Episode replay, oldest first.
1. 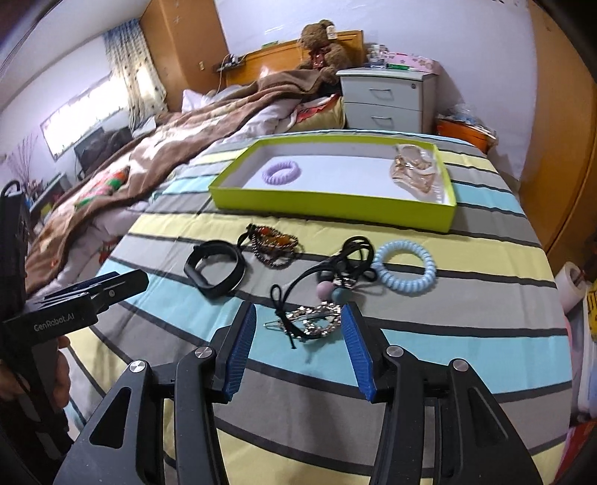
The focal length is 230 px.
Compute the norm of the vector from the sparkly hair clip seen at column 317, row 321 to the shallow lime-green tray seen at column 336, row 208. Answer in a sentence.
As the crow flies, the sparkly hair clip seen at column 317, row 321 to the shallow lime-green tray seen at column 336, row 208 is 11.1 cm.
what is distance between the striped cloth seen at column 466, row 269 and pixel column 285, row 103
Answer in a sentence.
A string stretched from the striped cloth seen at column 466, row 269 to pixel column 285, row 103 would measure 96.9 cm.
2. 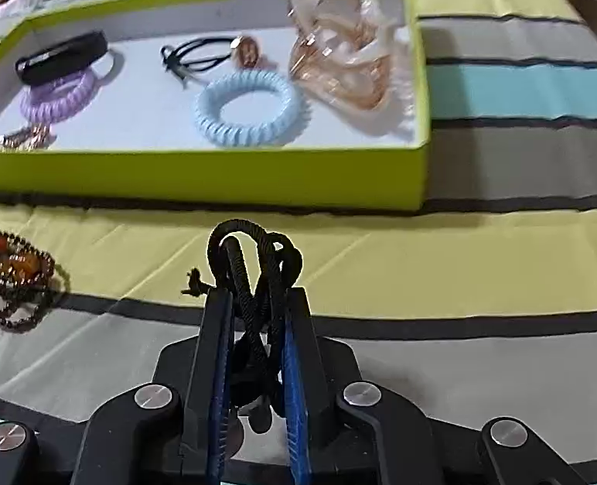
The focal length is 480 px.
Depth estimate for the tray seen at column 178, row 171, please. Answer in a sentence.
The tray seen at column 178, row 171 has a depth from the camera of 17.8 cm.
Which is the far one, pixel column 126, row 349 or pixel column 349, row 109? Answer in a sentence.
Checking pixel column 126, row 349 against pixel column 349, row 109, the farther from the camera turns out to be pixel column 349, row 109.
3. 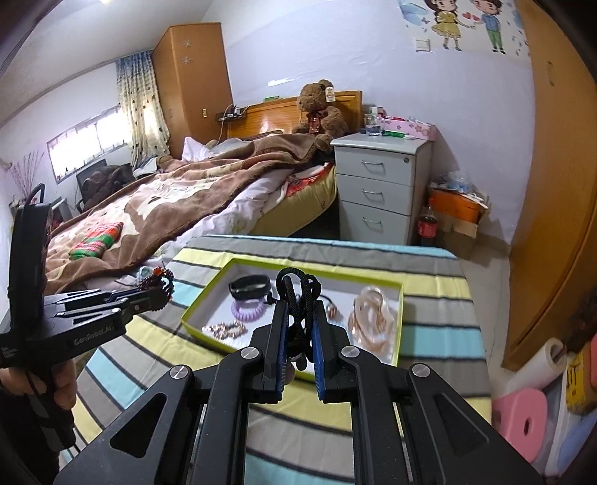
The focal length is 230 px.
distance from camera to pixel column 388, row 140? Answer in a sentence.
Along the camera's viewing axis, pixel column 388, row 140 is 89.0 cm out.
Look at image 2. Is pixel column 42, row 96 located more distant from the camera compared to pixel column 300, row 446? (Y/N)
Y.
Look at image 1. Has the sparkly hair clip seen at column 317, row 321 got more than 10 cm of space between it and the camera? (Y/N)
Y.
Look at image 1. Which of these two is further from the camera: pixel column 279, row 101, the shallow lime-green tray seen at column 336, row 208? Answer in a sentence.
Of pixel column 279, row 101 and the shallow lime-green tray seen at column 336, row 208, the more distant from the viewpoint is pixel column 279, row 101.
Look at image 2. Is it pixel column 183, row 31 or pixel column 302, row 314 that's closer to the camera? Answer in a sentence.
Measured from the camera, the closer of pixel column 183, row 31 and pixel column 302, row 314 is pixel column 302, row 314.
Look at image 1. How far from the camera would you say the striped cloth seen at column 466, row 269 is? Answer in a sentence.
Seen from the camera, the striped cloth seen at column 466, row 269 lies at a depth of 16.0 cm.
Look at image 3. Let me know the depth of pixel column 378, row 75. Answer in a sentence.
From the lens, pixel column 378, row 75 is about 101.1 cm away.
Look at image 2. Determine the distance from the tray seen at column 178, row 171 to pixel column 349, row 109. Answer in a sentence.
In the real scene, the tray seen at column 178, row 171 and pixel column 349, row 109 are separated by 7.9 cm, point to point.
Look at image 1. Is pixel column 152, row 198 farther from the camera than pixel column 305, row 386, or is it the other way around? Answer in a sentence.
Comparing pixel column 305, row 386 and pixel column 152, row 198, the more distant object is pixel column 152, row 198.
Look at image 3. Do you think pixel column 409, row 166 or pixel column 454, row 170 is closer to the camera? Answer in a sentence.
Between pixel column 409, row 166 and pixel column 454, row 170, the one closer to the camera is pixel column 409, row 166.
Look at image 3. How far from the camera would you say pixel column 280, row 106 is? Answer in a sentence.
In camera coordinates, pixel column 280, row 106 has a depth of 153.5 cm.
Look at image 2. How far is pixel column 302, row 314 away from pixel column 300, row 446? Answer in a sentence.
The Euclidean distance from pixel column 302, row 314 to pixel column 300, row 446 measures 3.6 cm.
